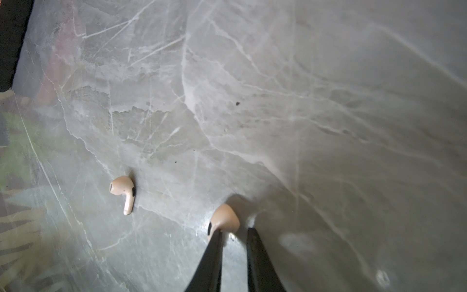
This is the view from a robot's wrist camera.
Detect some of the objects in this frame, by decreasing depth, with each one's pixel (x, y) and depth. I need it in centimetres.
- white wireless earbud: [122, 185]; 13.8 cm
- white wireless earbud: [224, 218]; 10.0 cm

